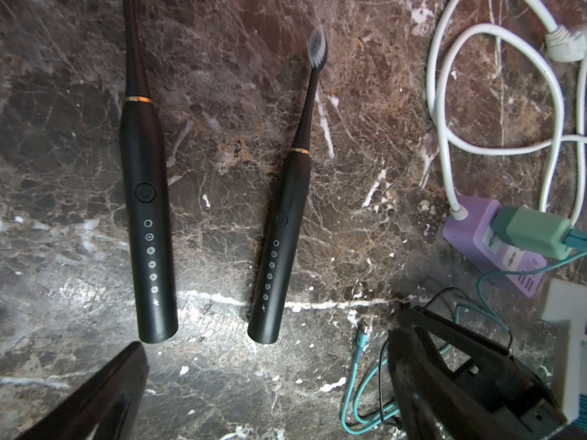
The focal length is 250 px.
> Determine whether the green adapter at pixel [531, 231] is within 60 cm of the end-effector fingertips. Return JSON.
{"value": true}
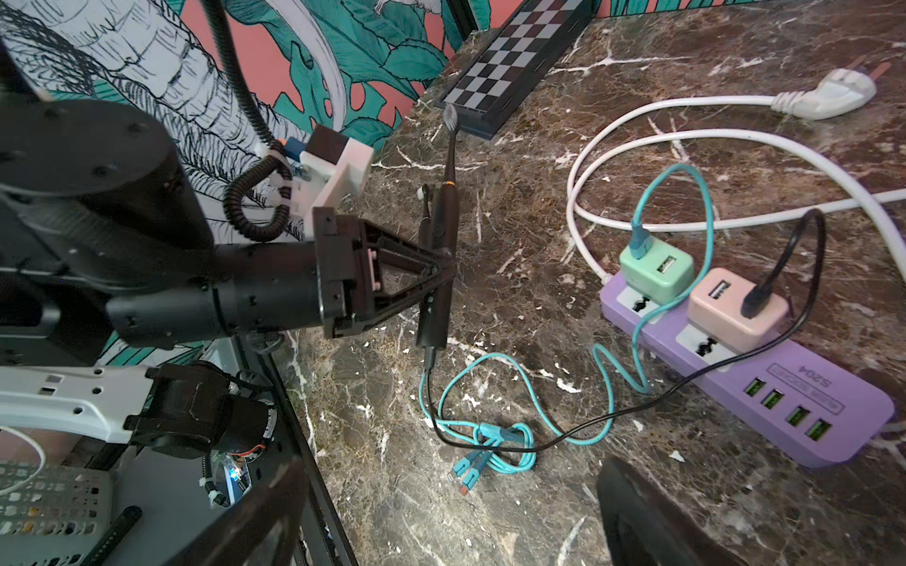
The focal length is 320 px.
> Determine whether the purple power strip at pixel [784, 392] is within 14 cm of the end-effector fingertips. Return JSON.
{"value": false}
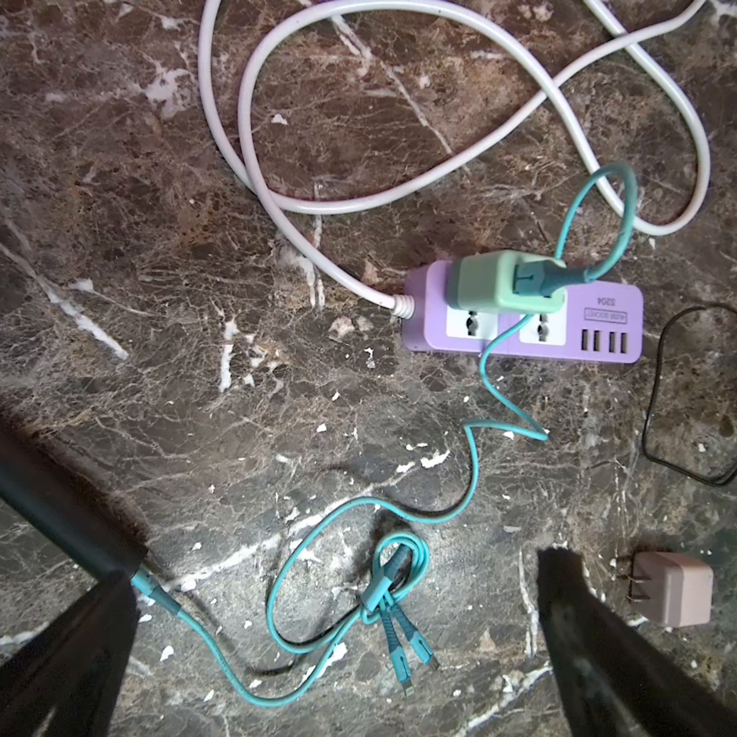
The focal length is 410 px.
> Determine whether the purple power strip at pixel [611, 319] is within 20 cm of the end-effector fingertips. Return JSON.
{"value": false}
